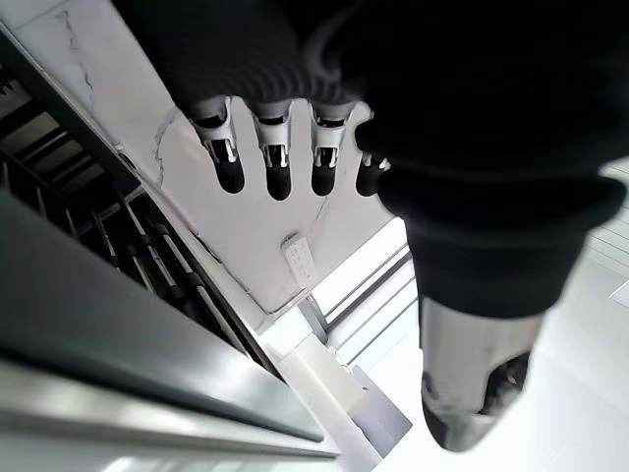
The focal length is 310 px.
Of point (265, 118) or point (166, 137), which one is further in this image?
point (166, 137)

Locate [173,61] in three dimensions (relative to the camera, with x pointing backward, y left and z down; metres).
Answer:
(-0.070, 0.033, -0.043)

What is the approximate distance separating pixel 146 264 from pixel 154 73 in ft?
1.120

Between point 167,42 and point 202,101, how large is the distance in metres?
0.029

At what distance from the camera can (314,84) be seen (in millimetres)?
68

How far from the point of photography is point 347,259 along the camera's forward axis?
111.7 cm

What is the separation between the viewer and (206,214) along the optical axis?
640mm

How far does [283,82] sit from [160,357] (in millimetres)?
66

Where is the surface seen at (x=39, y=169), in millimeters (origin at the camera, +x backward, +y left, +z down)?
(-296, 268, -80)

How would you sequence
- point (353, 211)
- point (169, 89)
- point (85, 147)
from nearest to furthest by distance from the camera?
point (169, 89)
point (85, 147)
point (353, 211)

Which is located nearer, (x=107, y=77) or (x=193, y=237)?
(x=107, y=77)

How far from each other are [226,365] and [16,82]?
323 millimetres

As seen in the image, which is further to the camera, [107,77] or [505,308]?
[107,77]

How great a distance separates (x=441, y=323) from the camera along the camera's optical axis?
0.227ft

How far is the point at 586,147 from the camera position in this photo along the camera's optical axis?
44mm

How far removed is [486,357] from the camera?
6.8 centimetres

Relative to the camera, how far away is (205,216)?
2.105 ft

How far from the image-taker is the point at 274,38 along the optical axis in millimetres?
58

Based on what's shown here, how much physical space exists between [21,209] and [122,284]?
2.4cm

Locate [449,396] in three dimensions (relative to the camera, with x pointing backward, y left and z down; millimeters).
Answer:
(-77, -33, 36)

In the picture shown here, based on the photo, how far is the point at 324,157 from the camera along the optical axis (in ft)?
0.528

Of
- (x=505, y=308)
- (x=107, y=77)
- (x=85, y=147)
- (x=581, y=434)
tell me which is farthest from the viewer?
(x=581, y=434)

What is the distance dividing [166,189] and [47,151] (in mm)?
264
